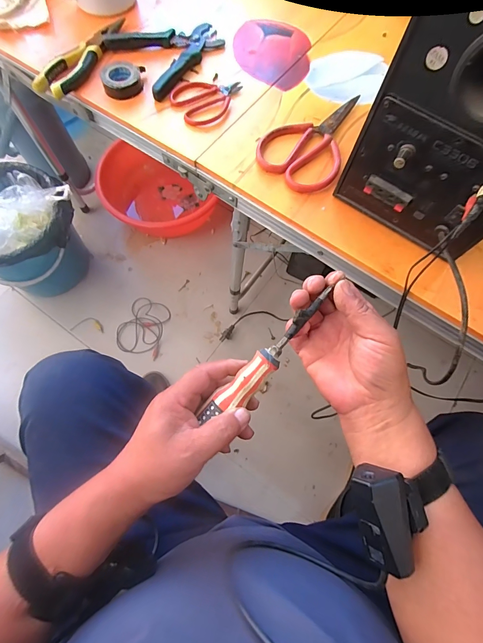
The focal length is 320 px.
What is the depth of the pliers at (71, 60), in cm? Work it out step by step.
Edges: (34, 91), (121, 18)
Physical size across the line of sight ≈ 16.4 cm
Size in the image = sqrt((121 - 34)^2 + (91 - 18)^2) = 114 px
Depth = focal length * physical size / size in the image = 320 * 16.4 / 114 = 46.0 cm
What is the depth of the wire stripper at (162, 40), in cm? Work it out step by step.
Edges: (154, 99), (223, 39)
Physical size across the line of sight ≈ 13.7 cm
Size in the image = sqrt((223 - 154)^2 + (99 - 39)^2) = 91 px
Depth = focal length * physical size / size in the image = 320 * 13.7 / 91 = 48.2 cm
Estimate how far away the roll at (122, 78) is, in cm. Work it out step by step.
Edges: (101, 80), (143, 81)
Physical size across the line of sight ≈ 6.0 cm
Size in the image = sqrt((143 - 101)^2 + (81 - 80)^2) = 42 px
Depth = focal length * physical size / size in the image = 320 * 6.0 / 42 = 45.7 cm
